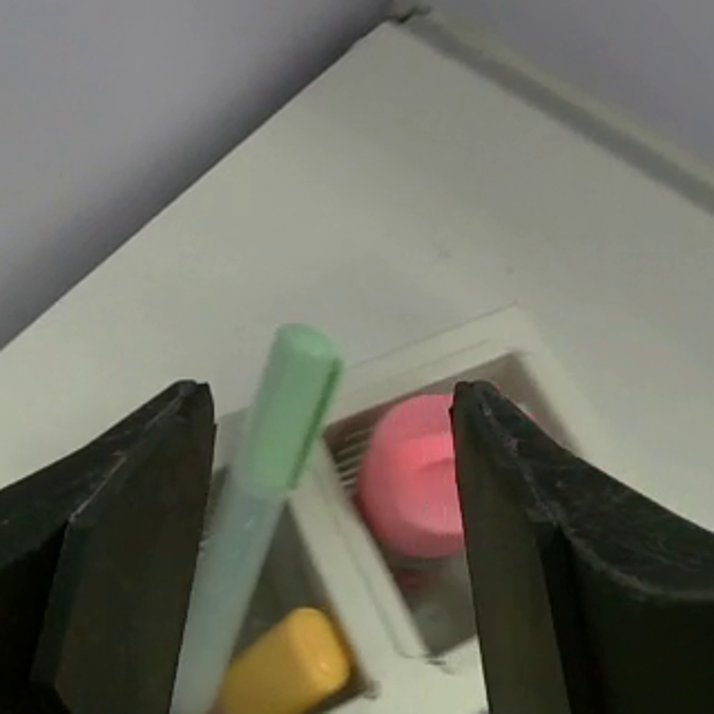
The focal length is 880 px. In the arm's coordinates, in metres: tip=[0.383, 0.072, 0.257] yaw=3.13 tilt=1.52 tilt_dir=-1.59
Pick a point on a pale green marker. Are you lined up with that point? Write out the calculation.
Pale green marker: pixel (284, 416)
Going straight down, the gripper lands at: (268, 623)
Error right in the image ≈ -0.001 m
Error up in the image ≈ 0.041 m
Image right, in the arm's axes = (cos(yaw), sin(yaw)) = (cos(3.13), sin(3.13)) = (-1.000, 0.012)
Image up, in the arm's axes = (-sin(yaw), cos(yaw)) = (-0.012, -1.000)
Move = error right × image right + error up × image up = -0.001 × (-1.000, 0.012) + 0.041 × (-0.012, -1.000) = (0.001, -0.041) m
Target = tip + move = (0.383, 0.072) + (0.001, -0.041) = (0.384, 0.031) m
Length of the move = √(0.001² + (-0.041)²) = 0.041 m
Lined up (within 0.02 m)? 0.041 ≥ 0.02, so no
